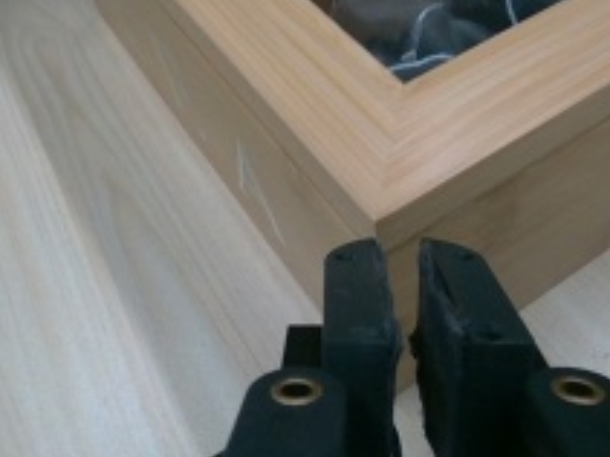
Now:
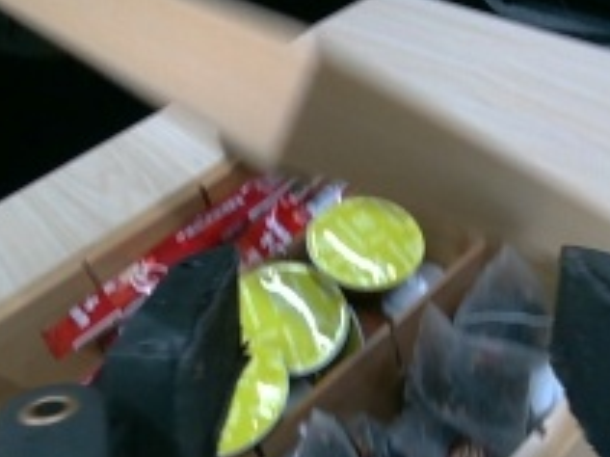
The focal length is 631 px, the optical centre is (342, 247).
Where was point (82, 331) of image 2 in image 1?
out of view
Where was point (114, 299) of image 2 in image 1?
out of view
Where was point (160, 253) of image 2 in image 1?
out of view
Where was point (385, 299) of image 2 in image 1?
out of view
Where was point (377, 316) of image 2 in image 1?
out of view
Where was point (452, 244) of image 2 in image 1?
out of view
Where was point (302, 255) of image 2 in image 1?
out of view
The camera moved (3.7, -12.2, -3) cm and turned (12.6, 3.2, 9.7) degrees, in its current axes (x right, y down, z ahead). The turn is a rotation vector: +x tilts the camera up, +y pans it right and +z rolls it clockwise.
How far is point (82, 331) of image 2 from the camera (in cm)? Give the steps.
In image 1: out of view, so can't triangulate
Estimated depth ≈ 26.8 cm
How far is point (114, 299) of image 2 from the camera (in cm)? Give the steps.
In image 1: out of view, so can't triangulate
Estimated depth ≈ 27.7 cm
